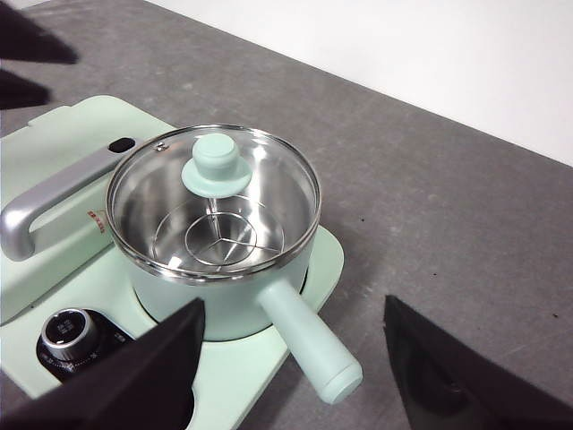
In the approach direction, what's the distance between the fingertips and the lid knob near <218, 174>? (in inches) 6.2 in.
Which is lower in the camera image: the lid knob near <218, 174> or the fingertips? The fingertips.
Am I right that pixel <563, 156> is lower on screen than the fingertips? No.
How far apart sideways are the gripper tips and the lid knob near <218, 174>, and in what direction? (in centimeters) Left by 5.1 cm.
